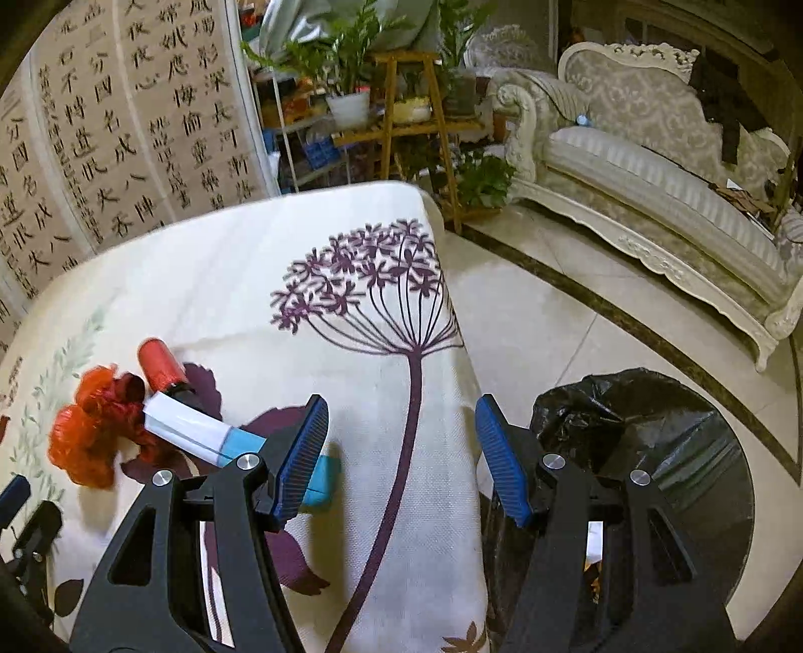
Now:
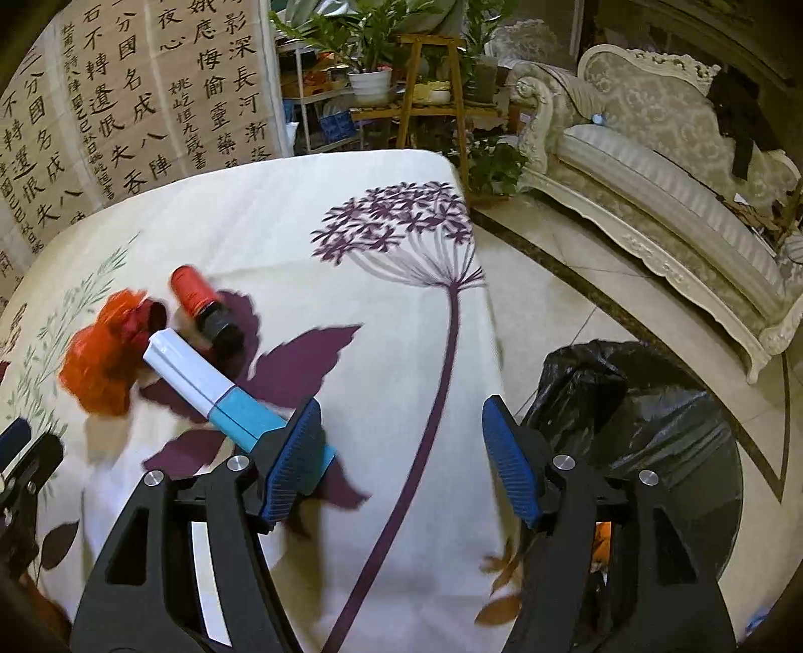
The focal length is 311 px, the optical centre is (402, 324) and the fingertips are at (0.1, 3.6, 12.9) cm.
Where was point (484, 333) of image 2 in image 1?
[449, 403]
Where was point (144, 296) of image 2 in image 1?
[116, 370]
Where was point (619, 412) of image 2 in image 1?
[620, 445]
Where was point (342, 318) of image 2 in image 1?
[298, 397]
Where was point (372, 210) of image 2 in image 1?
[333, 262]
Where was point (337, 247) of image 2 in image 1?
[295, 311]
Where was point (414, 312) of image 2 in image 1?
[373, 387]
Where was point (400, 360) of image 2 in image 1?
[358, 444]
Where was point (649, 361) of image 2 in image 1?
[651, 386]
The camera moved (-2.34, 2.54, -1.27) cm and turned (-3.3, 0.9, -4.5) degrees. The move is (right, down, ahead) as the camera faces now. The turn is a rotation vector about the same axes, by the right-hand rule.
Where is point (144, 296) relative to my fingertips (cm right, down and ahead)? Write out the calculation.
In image 1: (116, 370)
Lens distortion: too large to triangulate
Depth by eye ≈ 14.4 cm
Right of the camera ≈ -16.3 cm
Down from the camera ≈ -1.8 cm
Offset = (right, down, depth) − fingertips = (-16.3, -1.8, 14.4) − (0.1, 3.6, 12.9) = (-16.4, -5.4, 1.5) cm
Would closing now pinch that exact spot? no
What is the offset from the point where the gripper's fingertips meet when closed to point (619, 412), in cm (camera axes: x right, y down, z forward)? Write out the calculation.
In image 1: (620, 445)
Lens distortion: too large to triangulate
Depth by eye ≈ 22.7 cm
Right of the camera ≈ 20.0 cm
Down from the camera ≈ 8.1 cm
Offset = (right, down, depth) − fingertips = (20.0, 8.1, 22.7) − (0.1, 3.6, 12.9) = (19.9, 4.5, 9.8) cm
Would closing now pinch that exact spot? no
